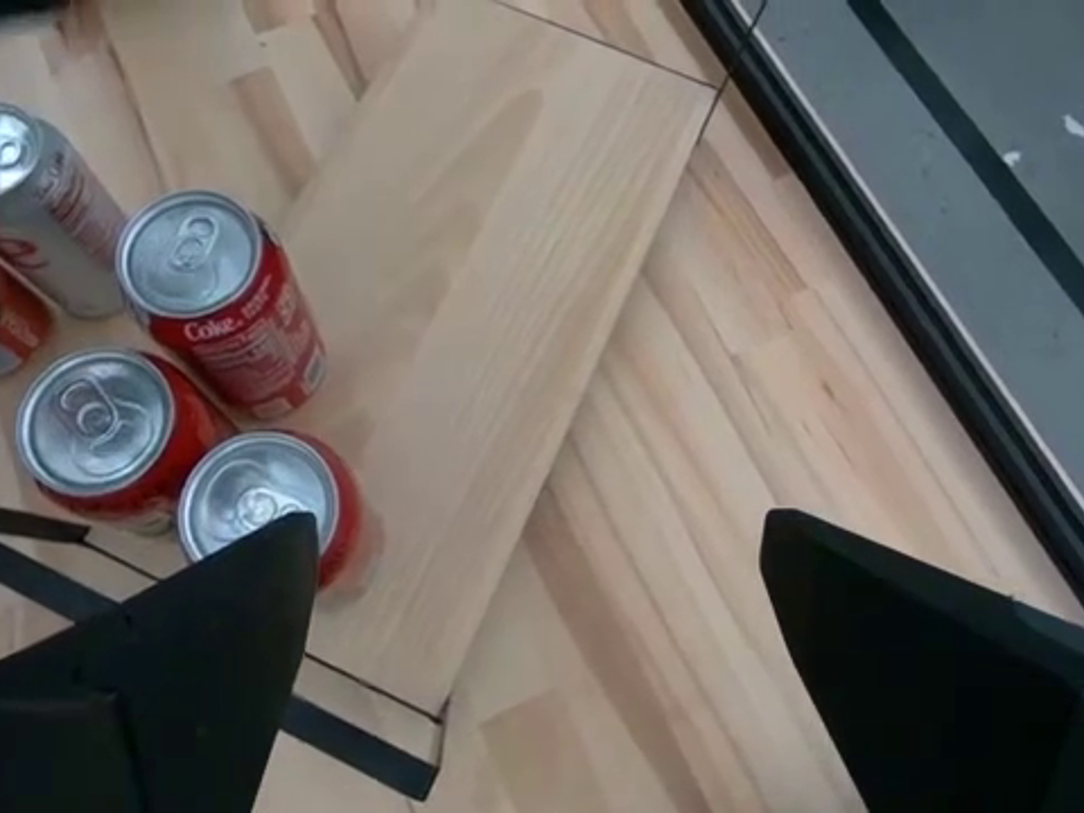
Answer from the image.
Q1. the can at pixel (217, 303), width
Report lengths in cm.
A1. 6 cm

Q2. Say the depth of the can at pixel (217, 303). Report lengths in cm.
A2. 28 cm

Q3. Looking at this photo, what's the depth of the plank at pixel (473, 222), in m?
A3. 0.43 m

